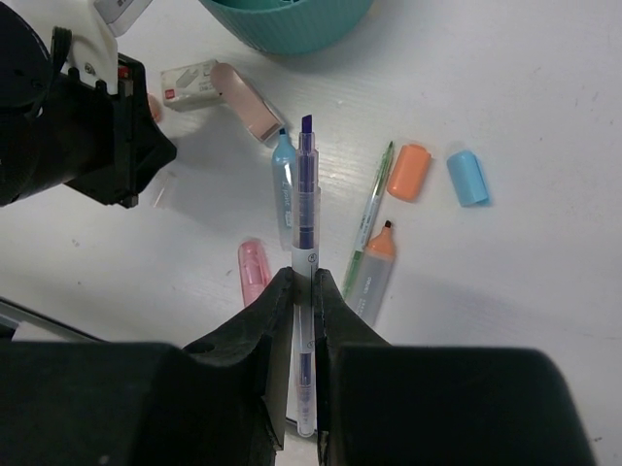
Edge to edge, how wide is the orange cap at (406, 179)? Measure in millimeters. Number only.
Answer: 24
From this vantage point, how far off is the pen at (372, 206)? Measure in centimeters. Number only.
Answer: 31
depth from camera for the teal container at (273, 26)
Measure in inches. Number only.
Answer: 10
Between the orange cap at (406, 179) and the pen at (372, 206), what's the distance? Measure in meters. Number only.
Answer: 0.04
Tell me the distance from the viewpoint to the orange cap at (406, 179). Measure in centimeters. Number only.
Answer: 30
